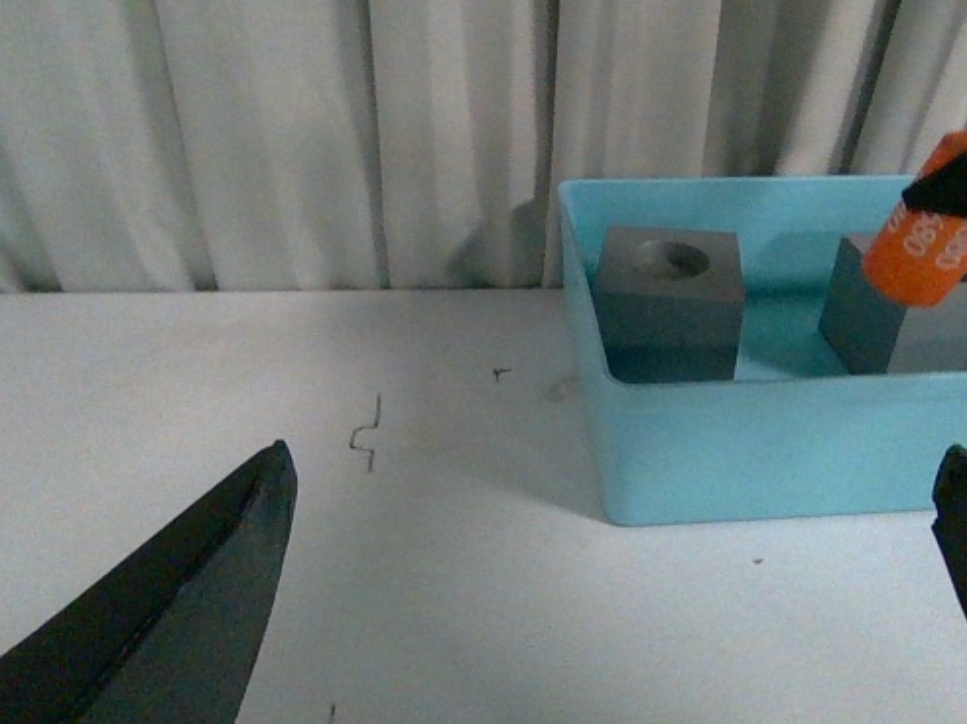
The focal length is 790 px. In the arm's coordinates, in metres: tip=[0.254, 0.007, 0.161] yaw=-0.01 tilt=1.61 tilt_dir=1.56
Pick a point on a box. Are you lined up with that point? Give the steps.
Box: pixel (824, 443)
Going straight down, the gripper lands: below the picture
Offset right in the picture ≈ 0.146 m
Offset up in the picture ≈ 0.231 m
Picture right, in the arm's axes = (cos(yaw), sin(yaw)) = (cos(-0.01), sin(-0.01)) = (1.000, -0.010)
Picture up, in the arm's axes = (-sin(yaw), cos(yaw)) = (0.010, 1.000)
Move = offset right × picture right + offset up × picture up = 0.146 × (1.000, -0.010) + 0.231 × (0.010, 1.000) = (0.148, 0.230) m
Target = tip + move = (0.254, 0.007) + (0.148, 0.230) = (0.402, 0.237) m
Length of the move = √(0.148² + 0.230²) = 0.274 m
Lined up (within 0.02 m)? 0.274 ≥ 0.02, so no
